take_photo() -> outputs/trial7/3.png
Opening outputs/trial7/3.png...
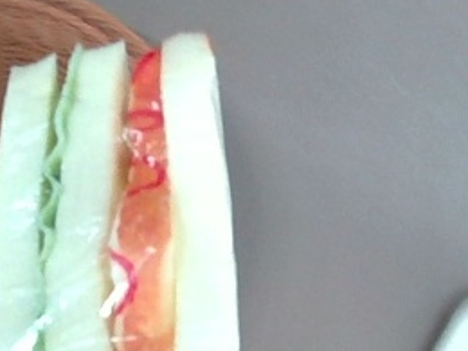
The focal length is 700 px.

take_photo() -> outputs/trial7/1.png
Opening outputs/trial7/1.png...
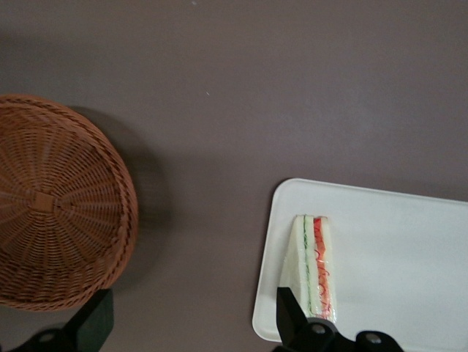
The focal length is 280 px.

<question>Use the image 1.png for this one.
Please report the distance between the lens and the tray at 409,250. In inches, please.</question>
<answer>17.1</answer>
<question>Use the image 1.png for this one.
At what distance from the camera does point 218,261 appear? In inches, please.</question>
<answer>17.3</answer>
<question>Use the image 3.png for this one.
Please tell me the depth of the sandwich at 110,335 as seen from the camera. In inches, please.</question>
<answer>5.3</answer>
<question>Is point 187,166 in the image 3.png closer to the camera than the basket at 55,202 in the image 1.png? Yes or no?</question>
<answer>yes</answer>
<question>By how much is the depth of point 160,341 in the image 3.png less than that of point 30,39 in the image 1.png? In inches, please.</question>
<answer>10.1</answer>
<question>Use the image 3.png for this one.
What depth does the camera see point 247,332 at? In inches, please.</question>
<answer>20.2</answer>
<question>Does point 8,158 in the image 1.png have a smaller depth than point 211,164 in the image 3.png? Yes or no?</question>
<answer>no</answer>
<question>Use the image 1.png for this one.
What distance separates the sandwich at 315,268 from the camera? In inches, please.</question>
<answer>14.8</answer>
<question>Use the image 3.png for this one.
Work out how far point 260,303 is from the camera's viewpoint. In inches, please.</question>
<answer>20.1</answer>
